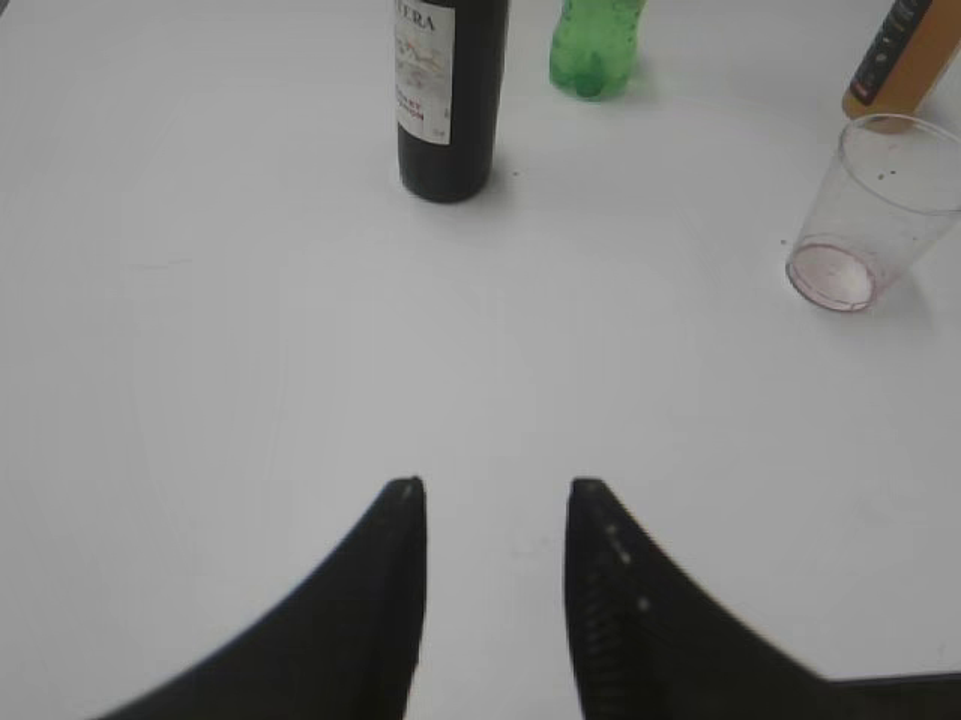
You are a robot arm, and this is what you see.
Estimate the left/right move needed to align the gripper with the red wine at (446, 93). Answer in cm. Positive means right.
-2.5
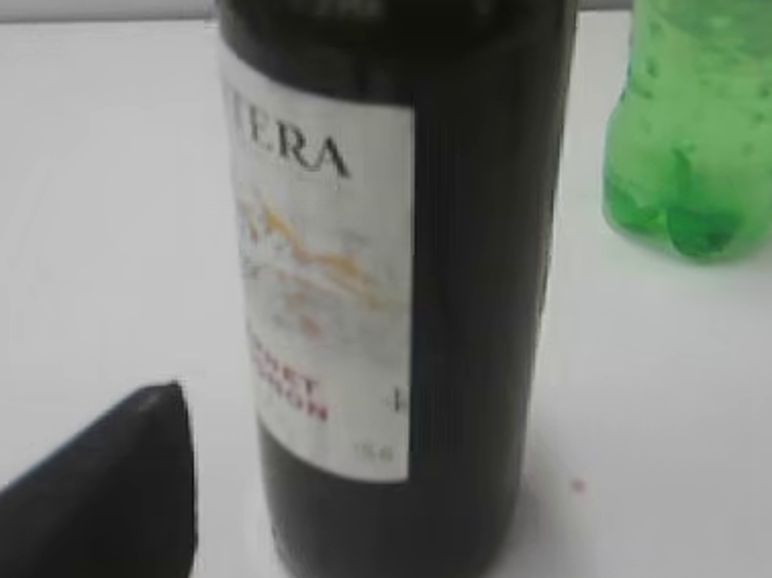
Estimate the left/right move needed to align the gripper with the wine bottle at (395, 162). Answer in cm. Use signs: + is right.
-1.4
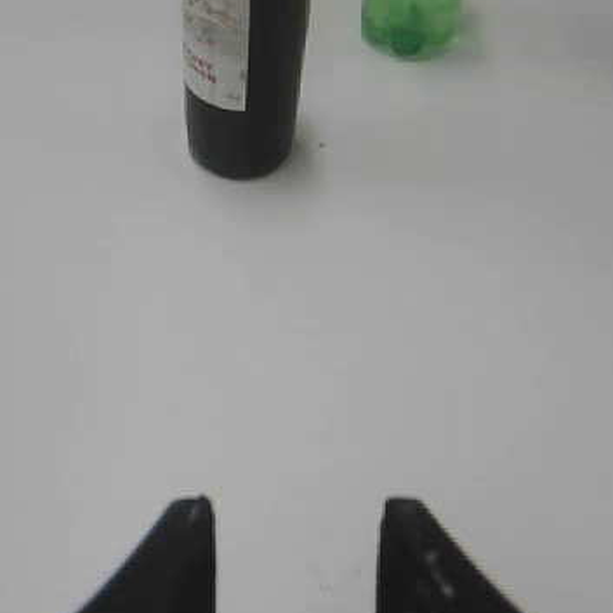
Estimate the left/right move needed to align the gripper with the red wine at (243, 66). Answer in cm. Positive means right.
-2.3
